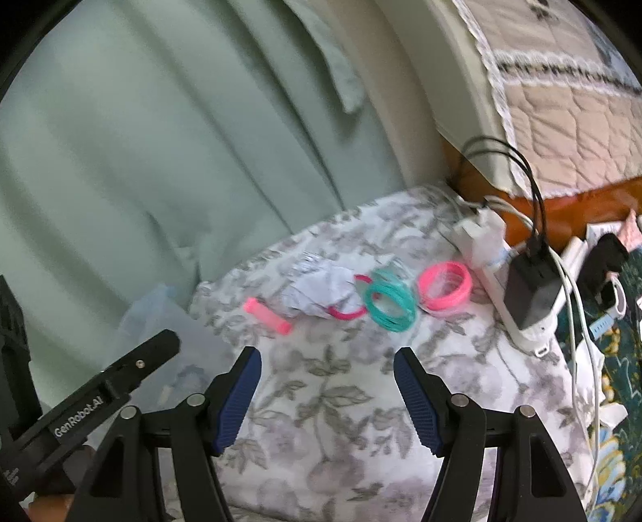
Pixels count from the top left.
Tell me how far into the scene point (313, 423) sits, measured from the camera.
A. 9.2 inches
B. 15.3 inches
A
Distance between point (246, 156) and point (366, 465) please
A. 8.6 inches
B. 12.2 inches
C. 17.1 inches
C
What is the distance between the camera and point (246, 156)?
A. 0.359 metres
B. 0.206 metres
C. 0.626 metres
A
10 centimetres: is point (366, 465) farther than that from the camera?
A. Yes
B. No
A
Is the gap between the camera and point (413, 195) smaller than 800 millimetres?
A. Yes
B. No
A
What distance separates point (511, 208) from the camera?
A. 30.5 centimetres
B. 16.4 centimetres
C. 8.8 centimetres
B
